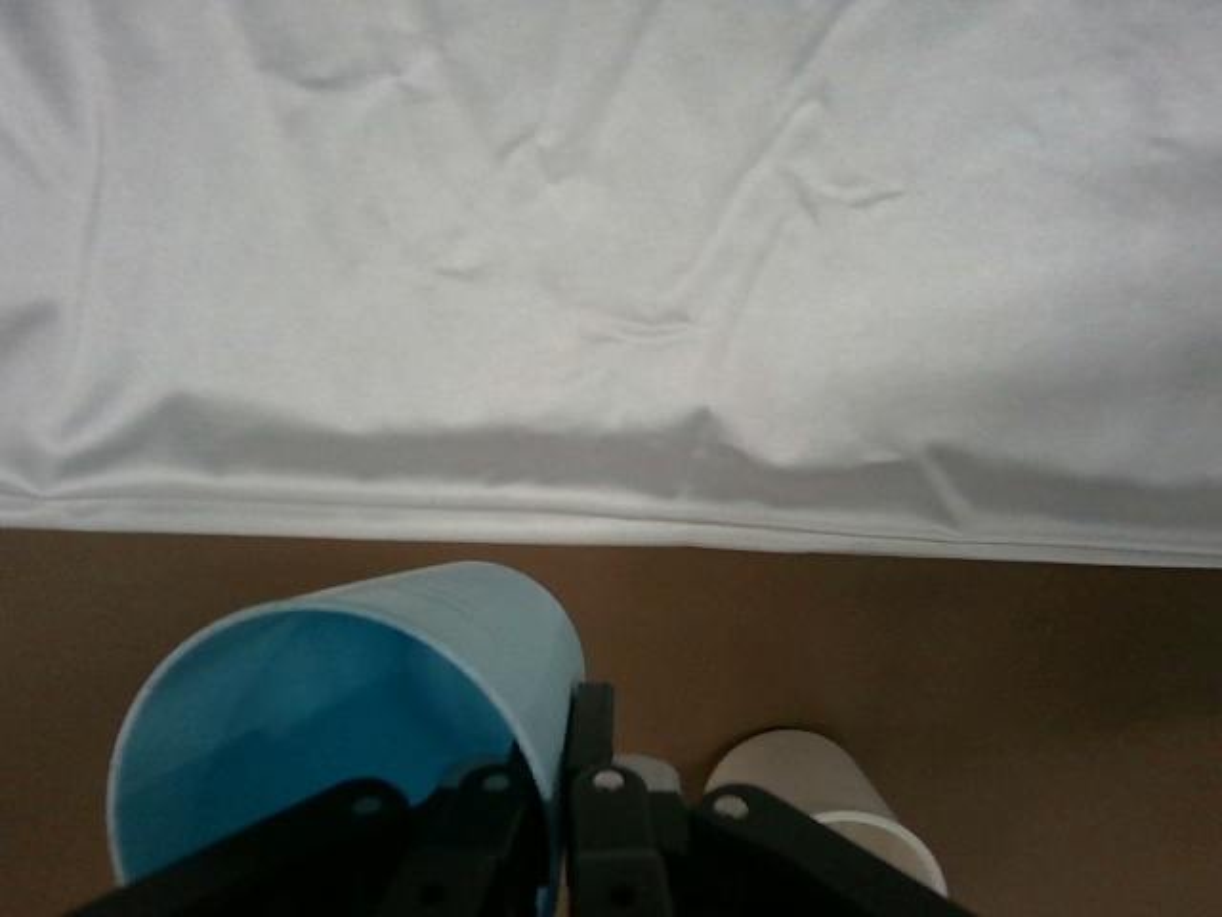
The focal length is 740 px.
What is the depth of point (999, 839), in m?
0.395
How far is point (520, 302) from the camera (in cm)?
34.7
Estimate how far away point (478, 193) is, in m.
0.341
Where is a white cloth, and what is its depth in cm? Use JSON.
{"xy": [816, 276], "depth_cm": 35.3}
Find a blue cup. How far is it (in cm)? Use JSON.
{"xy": [401, 677], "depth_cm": 19.9}
